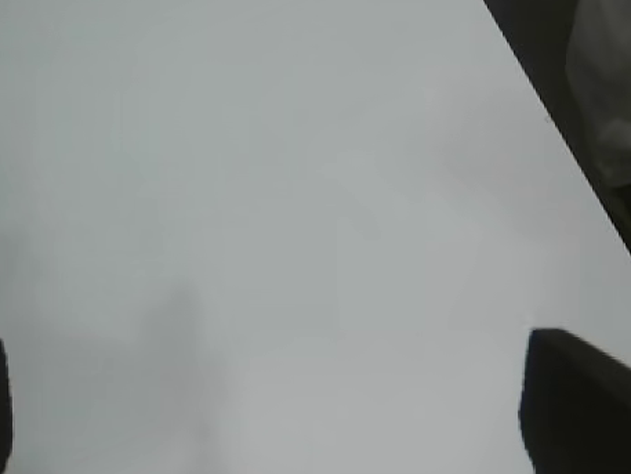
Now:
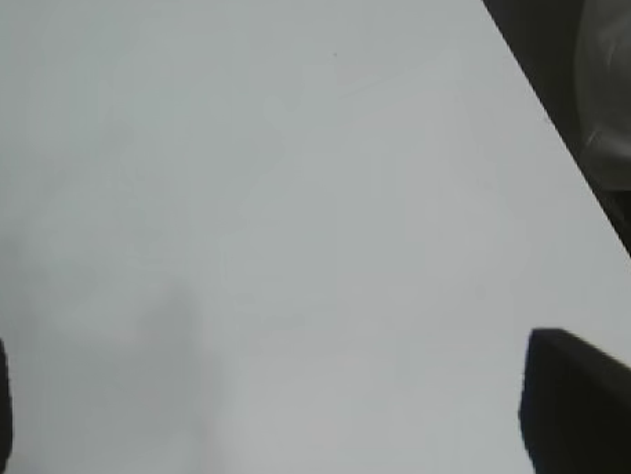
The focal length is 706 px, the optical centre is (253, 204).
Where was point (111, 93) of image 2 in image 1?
[111, 92]
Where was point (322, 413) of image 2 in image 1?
[322, 414]
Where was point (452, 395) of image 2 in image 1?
[452, 396]
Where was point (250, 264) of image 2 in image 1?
[250, 264]
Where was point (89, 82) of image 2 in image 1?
[89, 81]
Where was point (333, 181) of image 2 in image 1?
[333, 181]
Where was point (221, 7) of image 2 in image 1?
[221, 6]
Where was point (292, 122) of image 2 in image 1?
[292, 121]
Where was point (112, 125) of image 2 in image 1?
[112, 124]
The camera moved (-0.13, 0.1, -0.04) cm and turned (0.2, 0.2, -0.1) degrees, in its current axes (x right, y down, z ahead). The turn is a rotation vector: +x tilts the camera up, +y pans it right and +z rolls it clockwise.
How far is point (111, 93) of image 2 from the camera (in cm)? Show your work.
In image 1: (111, 92)
Lens distortion: small
Without the rotation = (111, 92) rotated by (-0.2, -0.2, 0.1) degrees = (109, 94)
Disparity in x = 109 - 111 = -2 px, too small to triangulate
Depth ~ 51.5 cm
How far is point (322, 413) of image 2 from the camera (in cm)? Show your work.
In image 1: (322, 414)
Lens distortion: small
Without the rotation = (322, 414) rotated by (-0.2, -0.2, 0.1) degrees = (319, 417)
Disparity in y = 417 - 413 = 4 px, too small to triangulate
Depth ~ 34.5 cm
